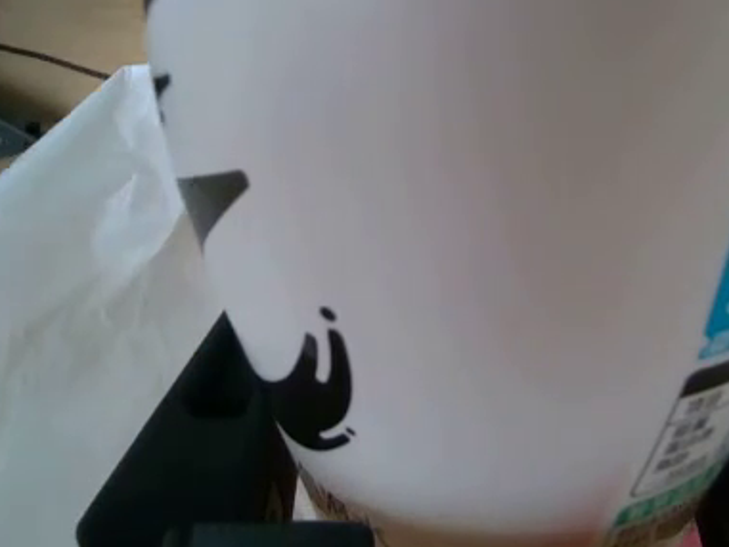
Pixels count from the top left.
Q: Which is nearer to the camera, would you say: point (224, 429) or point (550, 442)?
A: Point (550, 442)
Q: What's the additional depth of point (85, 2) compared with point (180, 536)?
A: 294 mm
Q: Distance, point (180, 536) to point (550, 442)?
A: 39 mm
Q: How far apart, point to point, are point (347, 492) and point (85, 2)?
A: 368 mm
